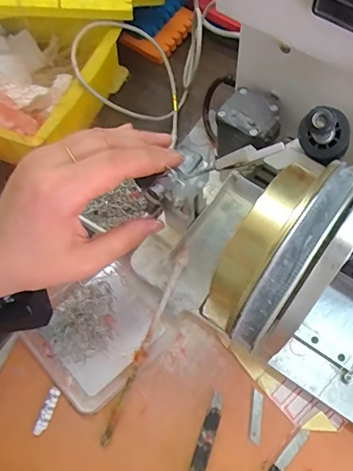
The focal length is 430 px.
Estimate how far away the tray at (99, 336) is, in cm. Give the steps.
Edges: (144, 279), (50, 379)
Actual size ≈ 11.8 cm
Size in pixels = sqrt((144 - 50)^2 + (379 - 279)^2) = 137 px
Depth = focal length * actual size / size in pixels = 430 * 11.8 / 137 = 37.0 cm
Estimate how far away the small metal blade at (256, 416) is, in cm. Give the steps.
Edges: (258, 390), (254, 443)
Actual size ≈ 4.4 cm
Size in pixels = sqrt((258 - 254)^2 + (443 - 390)^2) = 53 px
Depth = focal length * actual size / size in pixels = 430 * 4.4 / 53 = 35.7 cm
